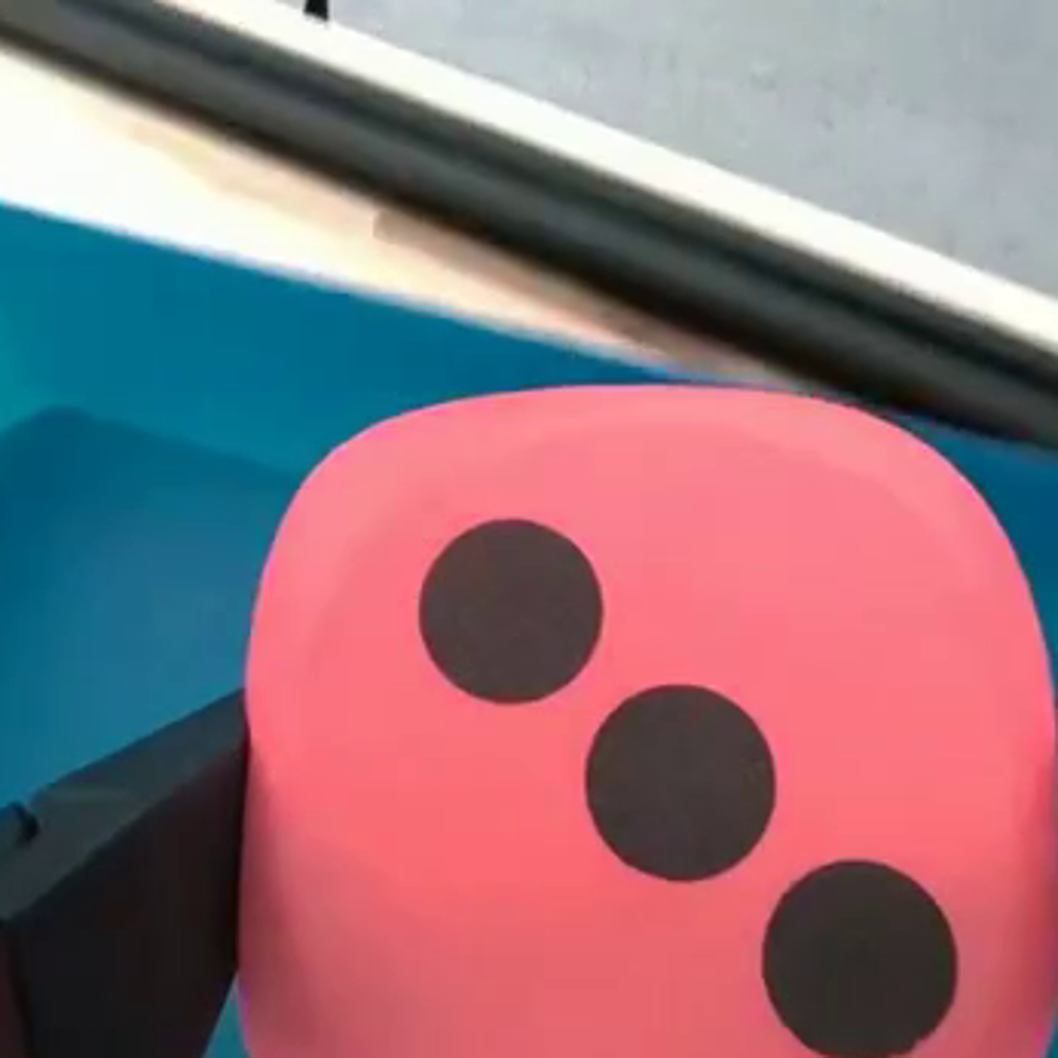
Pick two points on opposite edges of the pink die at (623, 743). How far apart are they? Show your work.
Physical size ≈ 7.2 cm
Edges: (255, 743), (1053, 743)
Size in the image = 1053 − 255 = 798 px
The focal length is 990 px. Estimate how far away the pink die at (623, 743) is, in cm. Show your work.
Depth = focal length × physical size / size in the image = 990 × 7.2 / 798 = 8.9 cm
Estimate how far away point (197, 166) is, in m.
0.256
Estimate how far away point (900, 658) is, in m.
0.088
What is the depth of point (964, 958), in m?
0.084
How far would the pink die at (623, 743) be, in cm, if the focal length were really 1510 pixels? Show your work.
Depth = focal length × physical size / size in the image = 1510 × 7.2 / 798 = 13.6 cm
